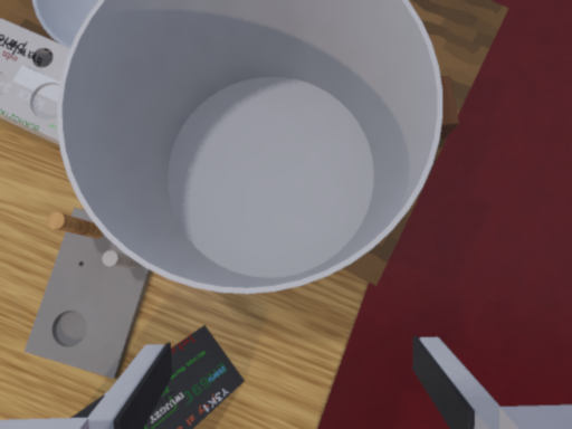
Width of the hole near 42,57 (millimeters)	16
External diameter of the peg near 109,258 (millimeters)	11
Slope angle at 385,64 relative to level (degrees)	88
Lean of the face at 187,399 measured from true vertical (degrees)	43
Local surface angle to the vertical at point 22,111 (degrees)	90
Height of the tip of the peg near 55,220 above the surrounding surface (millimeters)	62
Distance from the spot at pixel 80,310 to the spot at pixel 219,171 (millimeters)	158
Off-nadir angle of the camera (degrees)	9
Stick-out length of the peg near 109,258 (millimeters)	45
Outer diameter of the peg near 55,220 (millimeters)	12
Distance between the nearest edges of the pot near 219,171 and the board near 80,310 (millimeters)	13
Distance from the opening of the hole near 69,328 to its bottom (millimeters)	6
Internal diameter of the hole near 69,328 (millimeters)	28
